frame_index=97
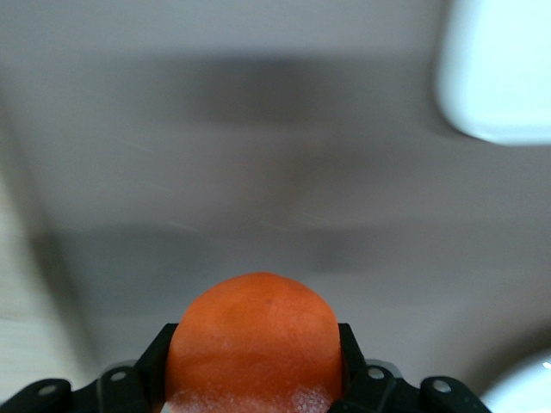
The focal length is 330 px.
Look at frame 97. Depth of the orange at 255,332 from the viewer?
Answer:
Approx. 11.8 centimetres
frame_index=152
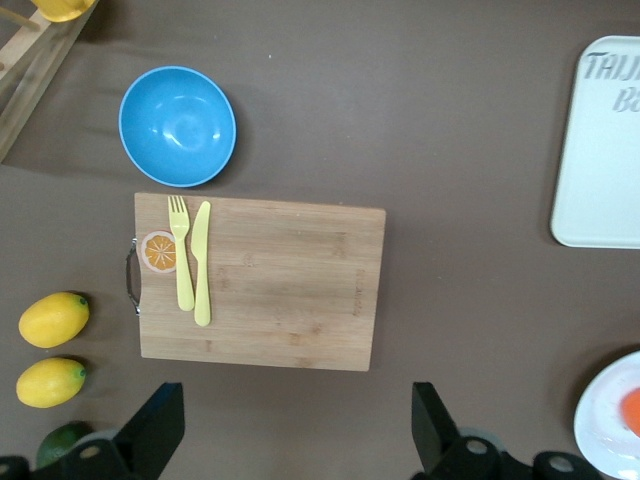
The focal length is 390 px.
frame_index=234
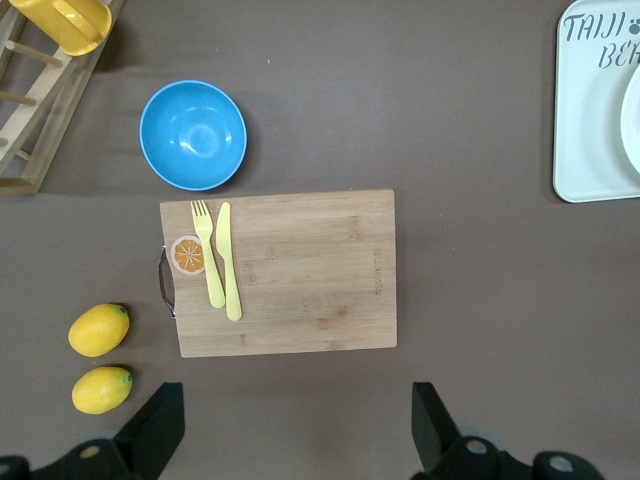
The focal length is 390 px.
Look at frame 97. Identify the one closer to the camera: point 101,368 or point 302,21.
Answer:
Point 302,21
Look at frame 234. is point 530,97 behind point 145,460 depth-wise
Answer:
Yep
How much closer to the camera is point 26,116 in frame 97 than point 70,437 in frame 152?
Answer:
39.8 centimetres
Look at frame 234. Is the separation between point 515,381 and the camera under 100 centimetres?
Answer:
Yep
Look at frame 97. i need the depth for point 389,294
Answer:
Approx. 23.7 centimetres
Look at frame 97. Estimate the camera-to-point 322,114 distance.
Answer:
Approx. 17.3 centimetres
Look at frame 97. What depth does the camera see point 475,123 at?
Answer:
Approx. 17.7 centimetres
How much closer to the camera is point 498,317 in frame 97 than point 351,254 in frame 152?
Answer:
26.3 centimetres
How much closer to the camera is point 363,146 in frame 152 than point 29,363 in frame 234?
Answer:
9.5 centimetres
